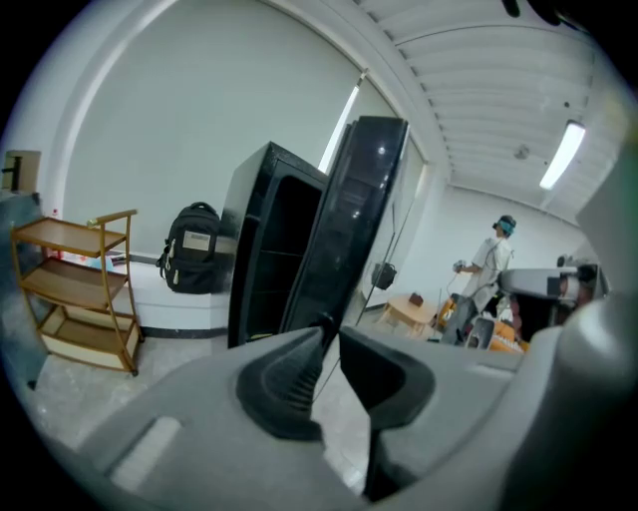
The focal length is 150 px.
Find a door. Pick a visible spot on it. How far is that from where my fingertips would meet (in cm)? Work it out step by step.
Where the fingertips would meet: at (334, 323), depth: about 11.0 cm
Door: at (354, 220), depth: about 10.3 cm
Ahead = object depth - fingertip depth = 10.3 - 11.0 = -0.7 cm
Right of the fingertips: about 1.4 cm
Down from the fingertips: about -7.8 cm
Distance = sqrt(ahead^2 + right^2 + down^2) = sqrt((-0.7)^2 + 1.4^2 + (-7.8)^2) = 8.0 cm
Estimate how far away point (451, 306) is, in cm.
217.2
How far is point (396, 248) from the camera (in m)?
2.44
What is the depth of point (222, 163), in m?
0.73
